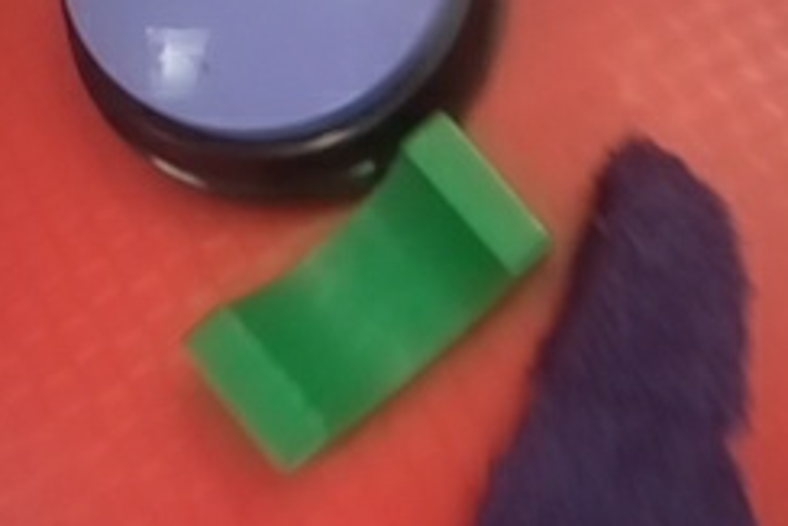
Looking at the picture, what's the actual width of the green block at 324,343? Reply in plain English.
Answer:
The green block at 324,343 is roughly 3.0 cm across.
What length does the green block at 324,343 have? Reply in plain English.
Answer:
End to end, the green block at 324,343 spans about 6.0 cm.
